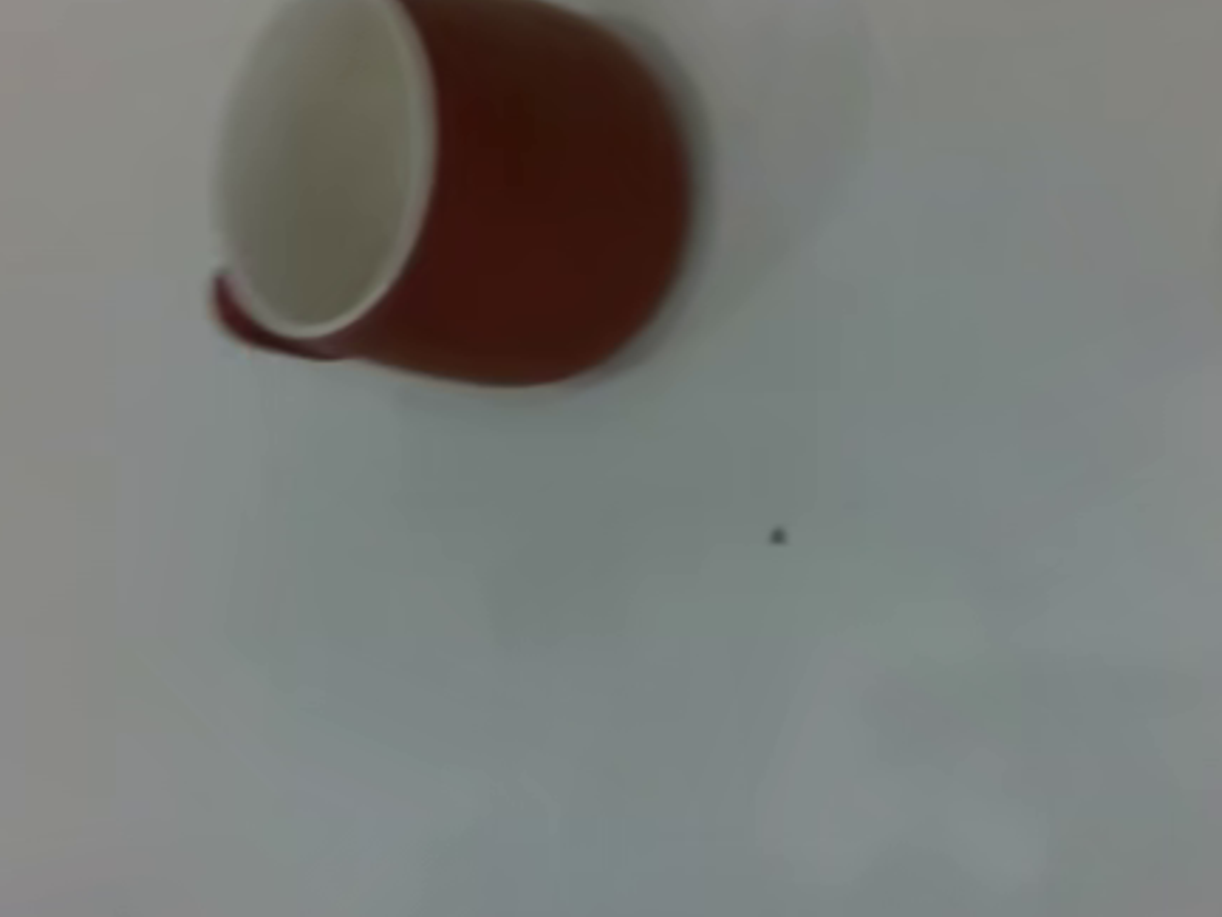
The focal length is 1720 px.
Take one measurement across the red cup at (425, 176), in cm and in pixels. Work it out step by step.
Actual size ≈ 11.1 cm
Endpoints: (221, 145), (688, 217)
Size in pixels = sqrt((688 - 221)^2 + (217 - 145)^2) = 473 px
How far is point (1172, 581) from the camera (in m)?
0.345
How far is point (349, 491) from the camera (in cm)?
51.1
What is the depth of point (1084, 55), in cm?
35.8
